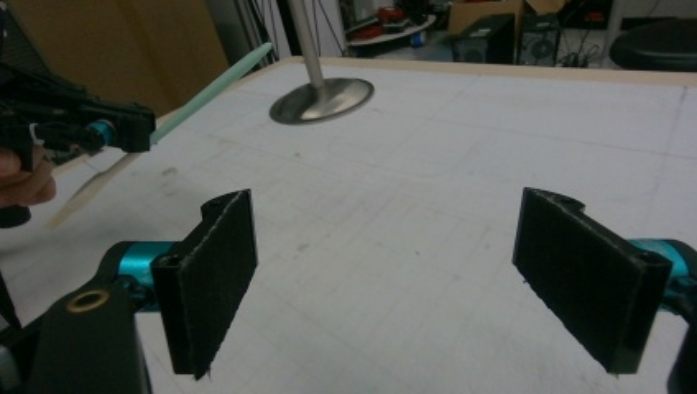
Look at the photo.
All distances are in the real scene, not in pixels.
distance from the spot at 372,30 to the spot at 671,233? ~308.0 centimetres
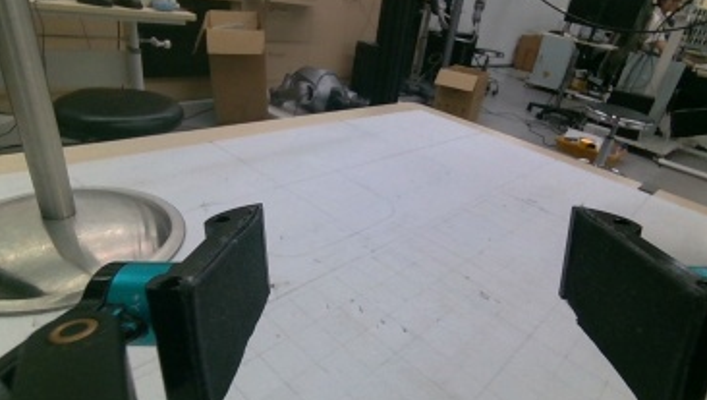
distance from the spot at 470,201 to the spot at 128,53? ~184.0 centimetres
